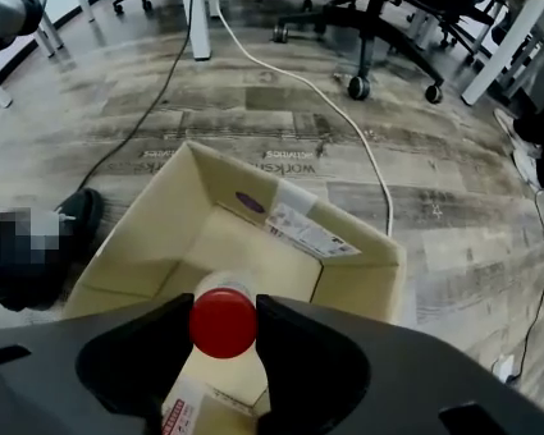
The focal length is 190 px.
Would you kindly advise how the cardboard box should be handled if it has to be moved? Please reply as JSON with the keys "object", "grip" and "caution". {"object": "open cardboard box", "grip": "hold gently by opposite side walls", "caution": "avoid crushing the walls and keep clear of the cables on the floor"}
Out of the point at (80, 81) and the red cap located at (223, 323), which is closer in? the red cap located at (223, 323)
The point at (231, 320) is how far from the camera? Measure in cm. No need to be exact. 9 cm
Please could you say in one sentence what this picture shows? The picture shows a gripper holding a red-topped object over an open cardboard box on an office-like floor.
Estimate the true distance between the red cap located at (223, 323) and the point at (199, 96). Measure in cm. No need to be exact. 54 cm
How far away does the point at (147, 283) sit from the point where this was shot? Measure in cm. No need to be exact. 24 cm
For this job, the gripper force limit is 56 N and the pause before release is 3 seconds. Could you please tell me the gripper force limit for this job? The gripper force limit is 56 N.
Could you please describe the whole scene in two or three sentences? A dark two-fingered gripper holds an object with a round red top above an open cardboard box on a wood-patterned floor. Cables run across the floor, and the wheeled bases of office chairs and some white furniture legs can be seen in the background. Part of a dark shoe is visible at the left.
